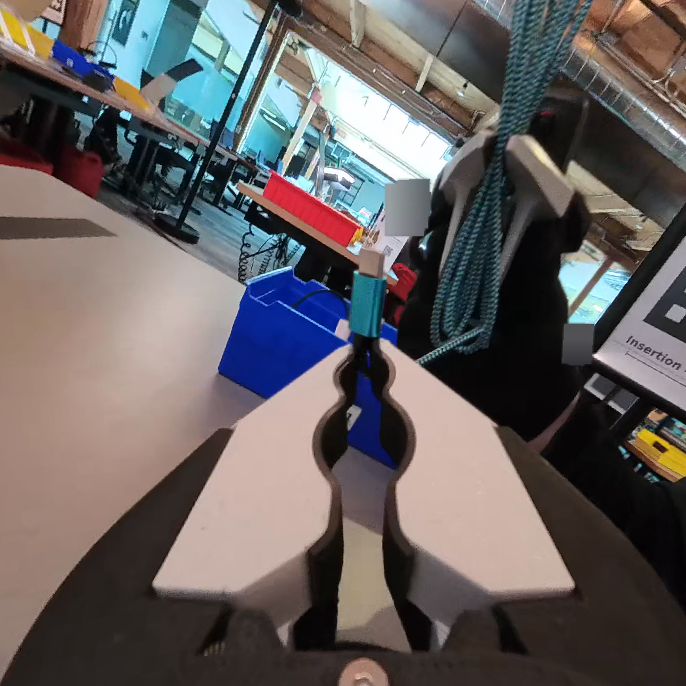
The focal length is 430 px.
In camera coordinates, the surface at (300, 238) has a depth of 1.880 m.
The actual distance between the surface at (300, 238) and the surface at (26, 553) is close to 1.758 m.
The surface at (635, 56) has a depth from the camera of 3.761 m.
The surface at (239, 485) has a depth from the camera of 0.079 m.
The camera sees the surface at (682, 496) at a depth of 0.335 m.
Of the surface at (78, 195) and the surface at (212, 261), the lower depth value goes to the surface at (78, 195).
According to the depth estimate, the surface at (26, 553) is 0.200 m from the camera.
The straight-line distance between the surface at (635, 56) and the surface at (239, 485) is 5.034 m.
